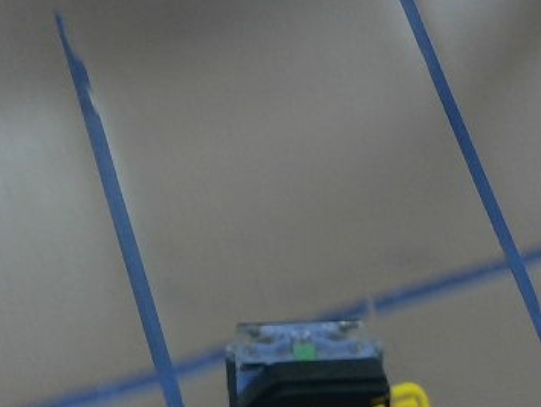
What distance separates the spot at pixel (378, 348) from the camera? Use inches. 6.8 inches.
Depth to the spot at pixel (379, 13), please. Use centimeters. 51.1 centimeters.
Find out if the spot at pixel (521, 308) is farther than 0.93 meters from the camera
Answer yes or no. No.
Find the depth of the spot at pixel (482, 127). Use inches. 19.7 inches.
